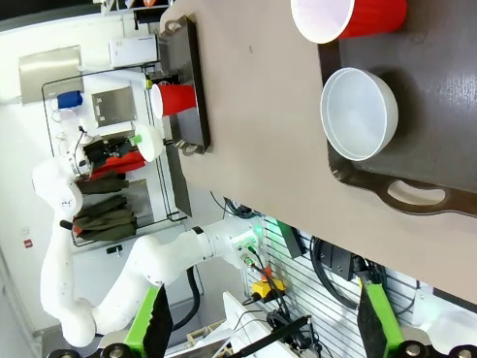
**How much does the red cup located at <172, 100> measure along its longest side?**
about 5.0 inches

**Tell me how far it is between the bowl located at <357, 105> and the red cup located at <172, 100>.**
about 23.5 inches

